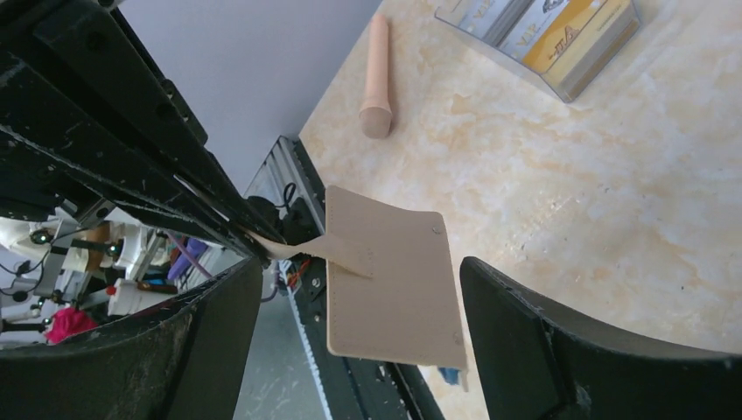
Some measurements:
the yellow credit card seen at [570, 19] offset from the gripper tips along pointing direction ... 285 millimeters.
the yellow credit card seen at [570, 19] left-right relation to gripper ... Right.
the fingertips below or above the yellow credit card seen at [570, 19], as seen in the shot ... Below.
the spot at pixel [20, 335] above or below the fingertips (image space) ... Below.
